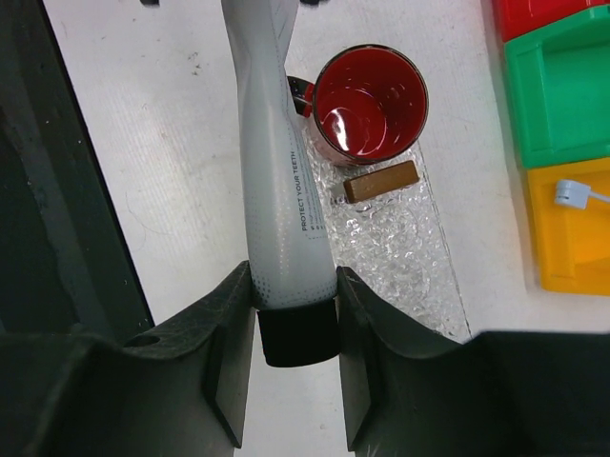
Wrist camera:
Question: Need depth of the spot at pixel 109,403 from the camera. Report lengths in cm. Use a full sentence.
Answer: The spot at pixel 109,403 has a depth from the camera of 4.1 cm.

Question: Say the depth of the spot at pixel 240,52. Report lengths in cm. Use a full sentence.
Answer: From the lens, the spot at pixel 240,52 is about 12.9 cm away.

Question: What is the distance between the camera and the spot at pixel 399,248 (cm)? Use a full sentence.
Answer: The distance from the camera to the spot at pixel 399,248 is 37.8 cm.

Question: I want to know how far the spot at pixel 217,124 is from the camera. Report lengths in cm. Use a full sentence.
Answer: The range from the camera to the spot at pixel 217,124 is 36.4 cm.

Question: Give me the range from the camera to the spot at pixel 263,190. Report lengths in cm. Use a full sentence.
Answer: Relative to the camera, the spot at pixel 263,190 sits at a depth of 12.1 cm.

Question: From this vantage point, how far off is the spot at pixel 34,54 (cm)? Use a full sentence.
Answer: From the viewpoint of this photo, the spot at pixel 34,54 is 35.0 cm away.

